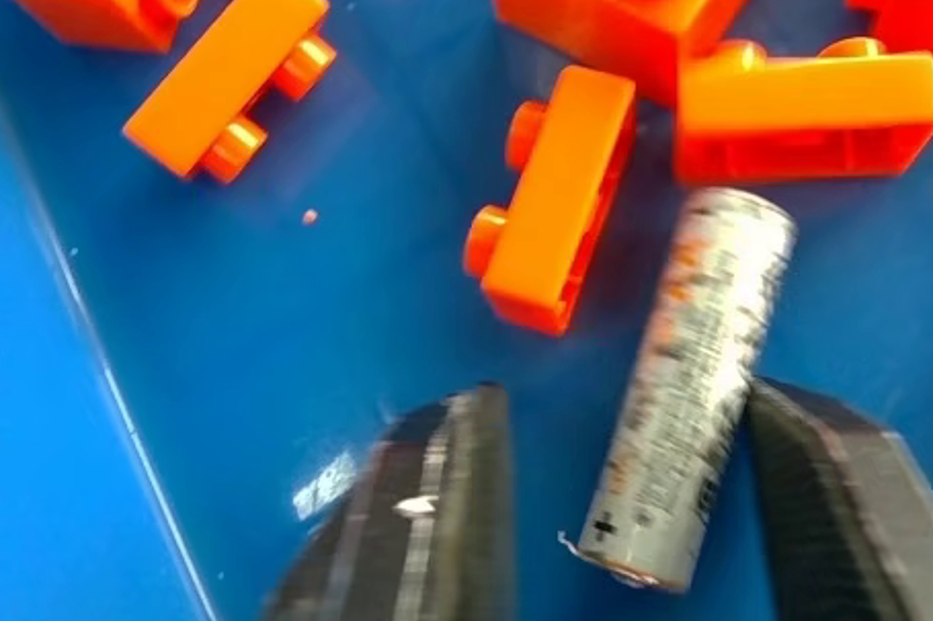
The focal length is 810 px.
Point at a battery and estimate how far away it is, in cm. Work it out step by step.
Position in the image: (731, 249)
Opposite edges: (628, 580), (749, 193)
Apparent size = sqrt((749 - 628)^2 + (580 - 193)^2) = 405 px
Physical size: about 4.9 cm
Depth = focal length * physical size / apparent size = 810 * 4.9 / 405 = 9.8 cm
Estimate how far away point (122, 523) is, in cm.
10.9
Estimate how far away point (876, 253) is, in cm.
11.0
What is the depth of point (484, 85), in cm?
12.3
